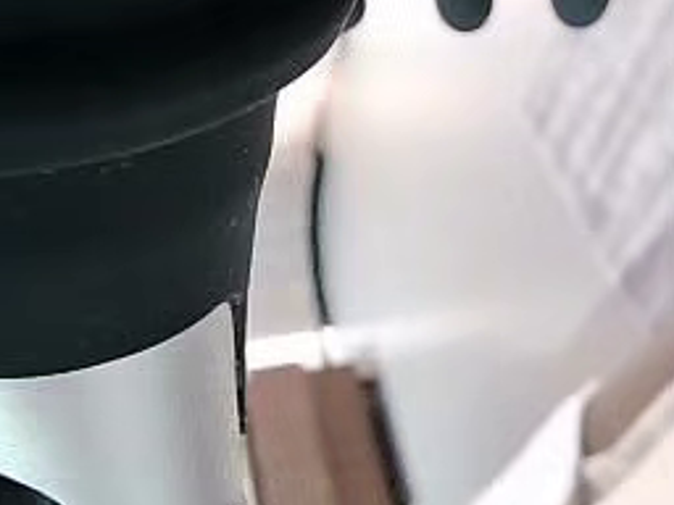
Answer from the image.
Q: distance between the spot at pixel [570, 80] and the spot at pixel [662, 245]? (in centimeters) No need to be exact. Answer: about 33cm
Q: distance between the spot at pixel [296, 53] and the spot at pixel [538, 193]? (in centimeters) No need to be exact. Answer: about 134cm
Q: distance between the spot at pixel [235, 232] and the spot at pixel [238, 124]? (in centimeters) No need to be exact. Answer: about 1cm
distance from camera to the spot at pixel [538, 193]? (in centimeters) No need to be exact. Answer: about 135cm
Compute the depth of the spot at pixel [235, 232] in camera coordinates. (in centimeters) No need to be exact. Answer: about 7cm
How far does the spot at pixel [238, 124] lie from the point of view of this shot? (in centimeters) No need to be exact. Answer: about 6cm
